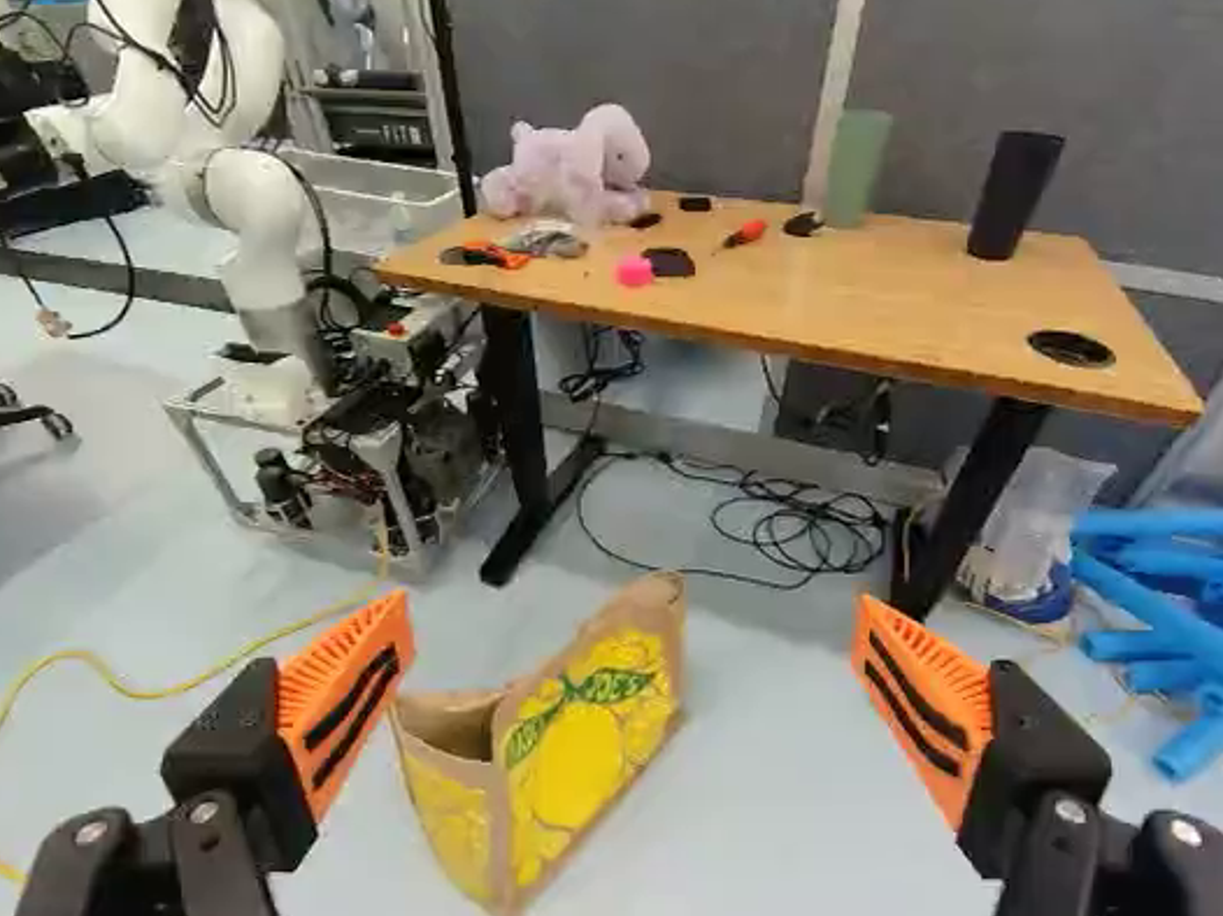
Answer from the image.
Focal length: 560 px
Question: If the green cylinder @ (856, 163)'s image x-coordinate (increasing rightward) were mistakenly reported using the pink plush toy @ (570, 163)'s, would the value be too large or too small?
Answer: too small

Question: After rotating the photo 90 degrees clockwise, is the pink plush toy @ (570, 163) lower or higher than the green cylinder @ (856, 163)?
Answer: higher

